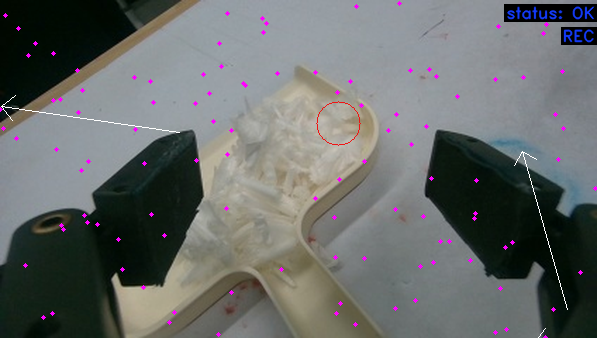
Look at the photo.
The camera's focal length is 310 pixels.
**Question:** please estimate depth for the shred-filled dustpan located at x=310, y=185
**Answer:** about 15.9 centimeters

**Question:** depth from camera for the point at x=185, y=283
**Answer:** about 15.7 centimeters

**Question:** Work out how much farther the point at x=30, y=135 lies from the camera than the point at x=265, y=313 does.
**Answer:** about 16.5 centimeters

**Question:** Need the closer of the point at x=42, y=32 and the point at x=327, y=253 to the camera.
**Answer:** the point at x=327, y=253

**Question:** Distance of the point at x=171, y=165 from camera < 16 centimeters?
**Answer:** yes

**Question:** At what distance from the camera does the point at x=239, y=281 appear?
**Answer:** about 14.8 centimeters

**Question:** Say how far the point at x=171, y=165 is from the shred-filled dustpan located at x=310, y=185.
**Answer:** about 8.5 centimeters

